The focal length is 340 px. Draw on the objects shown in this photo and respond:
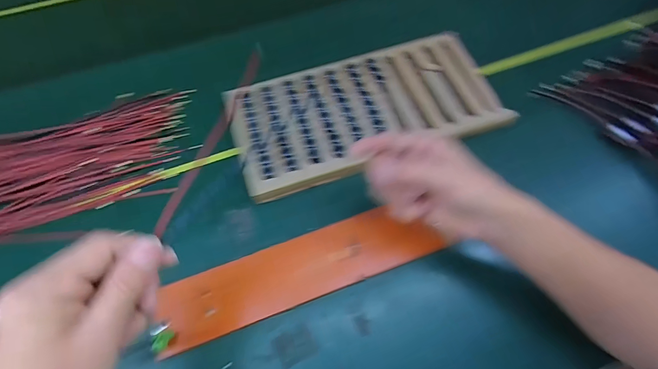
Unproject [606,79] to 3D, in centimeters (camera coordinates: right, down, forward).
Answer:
(39.4, -14.9, 47.6)

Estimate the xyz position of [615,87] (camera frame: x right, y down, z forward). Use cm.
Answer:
(39.3, -13.3, 46.0)

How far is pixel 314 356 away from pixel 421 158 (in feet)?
0.752

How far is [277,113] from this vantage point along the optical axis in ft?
1.481

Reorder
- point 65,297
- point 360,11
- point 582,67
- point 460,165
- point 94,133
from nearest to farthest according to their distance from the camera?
point 65,297 < point 460,165 < point 94,133 < point 582,67 < point 360,11

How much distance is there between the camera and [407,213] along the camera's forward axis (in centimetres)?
31.6

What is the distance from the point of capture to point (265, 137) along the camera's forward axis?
43.4cm

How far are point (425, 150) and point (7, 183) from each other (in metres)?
0.510

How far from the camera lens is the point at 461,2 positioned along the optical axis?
98.6cm

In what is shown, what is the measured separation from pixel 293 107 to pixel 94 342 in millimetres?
340

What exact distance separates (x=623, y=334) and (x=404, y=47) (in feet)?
1.441

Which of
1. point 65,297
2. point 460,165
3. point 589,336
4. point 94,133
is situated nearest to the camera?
point 65,297

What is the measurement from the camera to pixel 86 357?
0.193 meters

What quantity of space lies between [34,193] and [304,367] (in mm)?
398

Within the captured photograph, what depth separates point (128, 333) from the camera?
0.743 ft

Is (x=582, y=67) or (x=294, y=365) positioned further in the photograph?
(x=582, y=67)

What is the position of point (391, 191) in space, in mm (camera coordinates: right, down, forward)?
(60, 6, 321)

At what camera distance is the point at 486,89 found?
1.598 feet

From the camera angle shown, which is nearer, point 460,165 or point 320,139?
point 460,165

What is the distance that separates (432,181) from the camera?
0.996 feet

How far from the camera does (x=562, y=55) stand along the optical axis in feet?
1.773

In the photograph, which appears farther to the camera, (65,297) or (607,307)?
(607,307)

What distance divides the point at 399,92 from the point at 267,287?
12.28 inches
